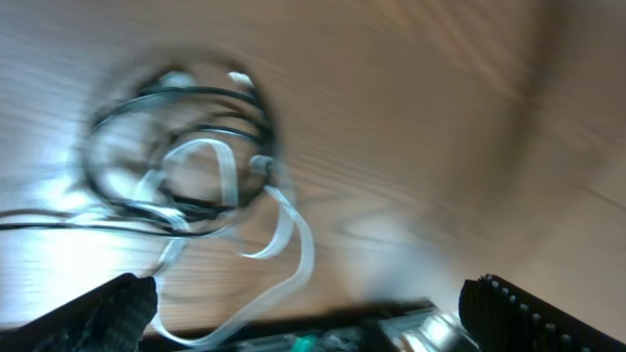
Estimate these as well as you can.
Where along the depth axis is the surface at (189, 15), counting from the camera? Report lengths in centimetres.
roughly 22.3 centimetres
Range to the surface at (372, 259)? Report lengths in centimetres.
roughly 49.3 centimetres
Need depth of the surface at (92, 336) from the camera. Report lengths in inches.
roughly 3.0 inches
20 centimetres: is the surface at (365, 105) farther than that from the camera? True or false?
true
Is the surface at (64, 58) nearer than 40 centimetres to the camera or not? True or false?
true
